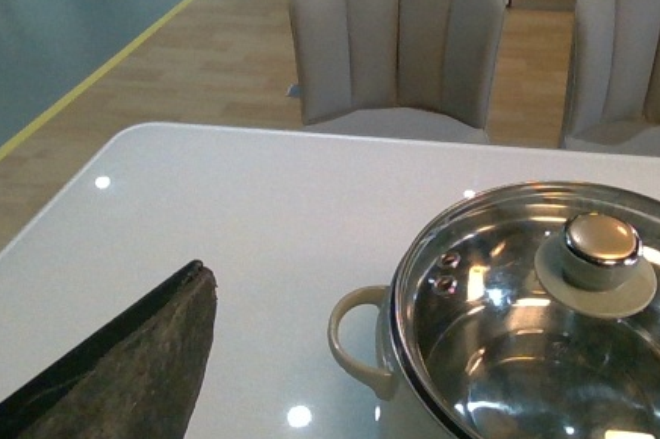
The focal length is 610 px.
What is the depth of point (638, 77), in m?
1.428
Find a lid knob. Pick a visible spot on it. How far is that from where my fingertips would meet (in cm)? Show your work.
Where the fingertips would meet: pixel (457, 285), depth ≈ 10.2 cm
Lid knob: pixel (603, 247), depth ≈ 32.5 cm
Forward = object depth - fingertip depth = 32.5 - 10.2 = 22.3 cm
Right of the fingertips ≈ 9.8 cm
Down from the fingertips ≈ 2.7 cm
Distance = √(forward² + right² + down²) = √(22.3² + 9.8² + 2.7²) = 24.5 cm
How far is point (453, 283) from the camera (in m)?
0.405
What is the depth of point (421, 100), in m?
1.535
